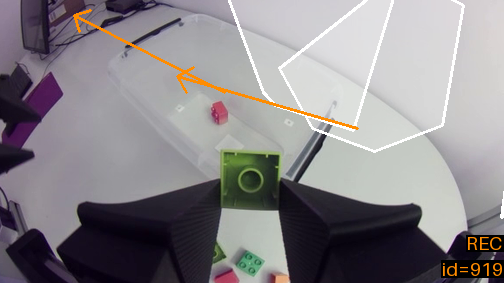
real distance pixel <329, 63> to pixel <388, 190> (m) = 0.40
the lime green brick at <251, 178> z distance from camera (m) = 0.09
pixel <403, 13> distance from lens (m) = 0.29
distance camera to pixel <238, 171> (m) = 0.09
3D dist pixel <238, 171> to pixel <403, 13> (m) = 0.52
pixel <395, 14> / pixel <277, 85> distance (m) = 0.38
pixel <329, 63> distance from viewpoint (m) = 0.54
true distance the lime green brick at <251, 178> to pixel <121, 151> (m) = 0.35
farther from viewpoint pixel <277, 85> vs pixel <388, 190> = pixel <388, 190>
